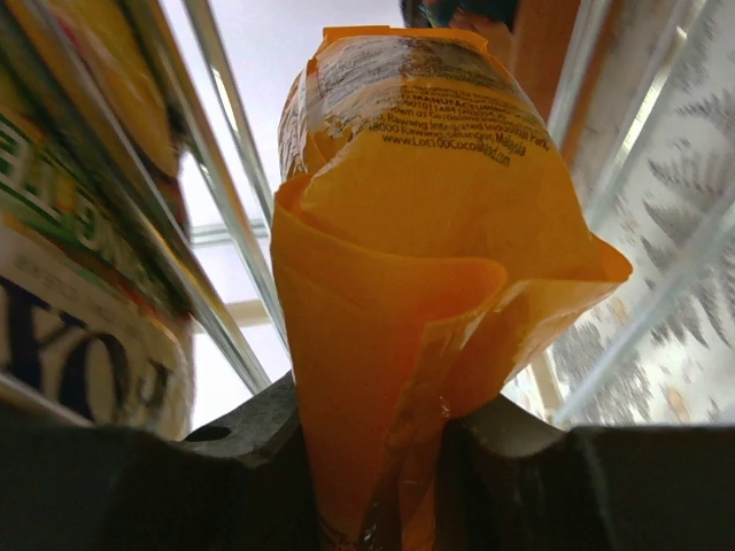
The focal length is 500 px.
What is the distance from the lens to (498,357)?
0.298ft

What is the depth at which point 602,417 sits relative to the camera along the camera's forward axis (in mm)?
308

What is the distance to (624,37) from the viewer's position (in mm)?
231

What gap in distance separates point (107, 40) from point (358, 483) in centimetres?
11.6

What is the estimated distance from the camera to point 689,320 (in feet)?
0.690

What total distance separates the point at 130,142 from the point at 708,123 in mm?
200

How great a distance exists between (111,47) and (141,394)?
83mm

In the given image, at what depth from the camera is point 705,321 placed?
7.89 inches

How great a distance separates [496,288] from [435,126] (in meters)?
0.030

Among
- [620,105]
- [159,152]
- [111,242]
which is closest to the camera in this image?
[111,242]

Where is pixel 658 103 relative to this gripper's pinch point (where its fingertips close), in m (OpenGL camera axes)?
(0.124, 0.095, -0.064)

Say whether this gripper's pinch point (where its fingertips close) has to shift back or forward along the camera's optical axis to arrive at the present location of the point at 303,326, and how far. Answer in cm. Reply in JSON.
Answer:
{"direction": "back", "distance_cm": 6.8}

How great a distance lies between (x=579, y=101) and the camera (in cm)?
26.6

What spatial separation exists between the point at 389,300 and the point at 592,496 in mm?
45

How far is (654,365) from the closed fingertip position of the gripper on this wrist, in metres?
0.170

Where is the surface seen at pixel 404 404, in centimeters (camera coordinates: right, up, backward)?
(0.6, -2.1, -8.2)

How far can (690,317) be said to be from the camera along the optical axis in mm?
210

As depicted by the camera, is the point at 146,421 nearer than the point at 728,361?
Yes

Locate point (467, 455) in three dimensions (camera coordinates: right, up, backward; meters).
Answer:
(0.013, -0.023, -0.064)

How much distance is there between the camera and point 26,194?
0.303 ft

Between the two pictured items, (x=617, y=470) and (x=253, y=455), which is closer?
(x=617, y=470)

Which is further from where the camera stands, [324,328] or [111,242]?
[111,242]

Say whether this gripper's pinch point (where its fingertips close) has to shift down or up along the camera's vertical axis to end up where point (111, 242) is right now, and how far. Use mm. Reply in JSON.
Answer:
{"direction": "up", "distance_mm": 27}

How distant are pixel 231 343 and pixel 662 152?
19.9cm

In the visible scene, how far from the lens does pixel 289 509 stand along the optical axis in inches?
2.55

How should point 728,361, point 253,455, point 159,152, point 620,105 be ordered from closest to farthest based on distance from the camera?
point 253,455, point 159,152, point 728,361, point 620,105

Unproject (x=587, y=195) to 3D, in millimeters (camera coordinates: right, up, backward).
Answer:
(131, 47, -290)
